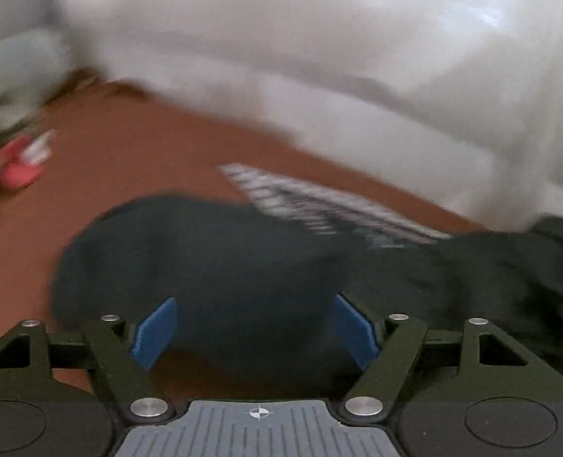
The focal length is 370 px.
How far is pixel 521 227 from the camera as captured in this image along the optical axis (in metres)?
0.510

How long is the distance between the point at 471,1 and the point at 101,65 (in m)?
0.662

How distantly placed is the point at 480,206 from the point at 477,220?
2.6 centimetres

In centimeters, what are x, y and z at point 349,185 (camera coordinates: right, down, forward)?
(10.1, -6.3, 53.9)

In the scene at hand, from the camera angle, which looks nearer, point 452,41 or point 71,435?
point 71,435

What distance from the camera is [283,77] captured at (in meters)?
0.531

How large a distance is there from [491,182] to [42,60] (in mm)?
837

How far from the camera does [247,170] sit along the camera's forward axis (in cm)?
51.4

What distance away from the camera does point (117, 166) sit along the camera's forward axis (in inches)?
17.50

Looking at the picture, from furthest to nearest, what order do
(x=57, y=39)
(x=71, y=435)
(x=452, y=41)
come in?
(x=57, y=39) > (x=452, y=41) > (x=71, y=435)

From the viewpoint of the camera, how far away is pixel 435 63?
0.427 meters

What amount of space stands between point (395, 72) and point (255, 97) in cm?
23.3

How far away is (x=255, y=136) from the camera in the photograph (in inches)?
23.30

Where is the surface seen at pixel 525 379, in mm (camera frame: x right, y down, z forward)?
(54, 33, 62)

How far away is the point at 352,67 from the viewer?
48.0cm

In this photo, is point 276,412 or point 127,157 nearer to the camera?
point 276,412

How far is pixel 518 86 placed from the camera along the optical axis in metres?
0.392
